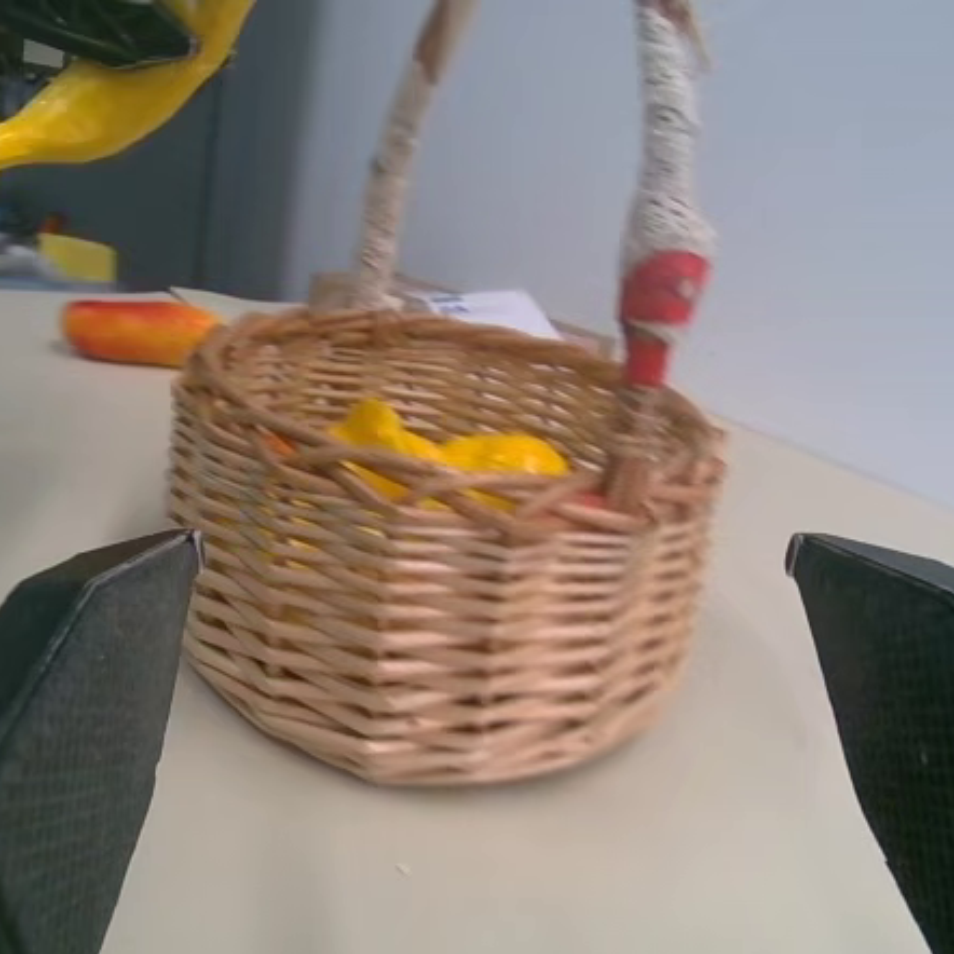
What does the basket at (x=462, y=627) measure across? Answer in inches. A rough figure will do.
7 inches.
